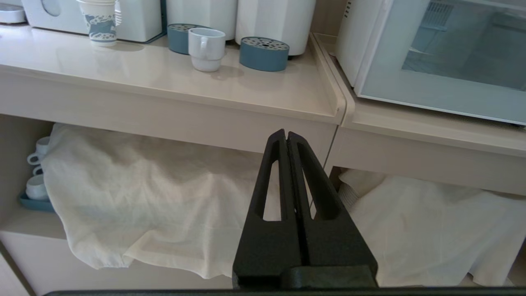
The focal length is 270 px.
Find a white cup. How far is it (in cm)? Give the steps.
Location: (207, 39)
Edges: (188, 49), (224, 49)
Size in the image = 224 - 188 = 36 px
Actual size ~ 7.2 cm
Depth = focal length * actual size / size in the image = 270 * 7.2 / 36 = 54.0 cm
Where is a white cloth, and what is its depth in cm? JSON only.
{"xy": [150, 194], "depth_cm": 73.1}
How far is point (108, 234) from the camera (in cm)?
75.1
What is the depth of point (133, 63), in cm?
54.5
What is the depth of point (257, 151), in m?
0.526
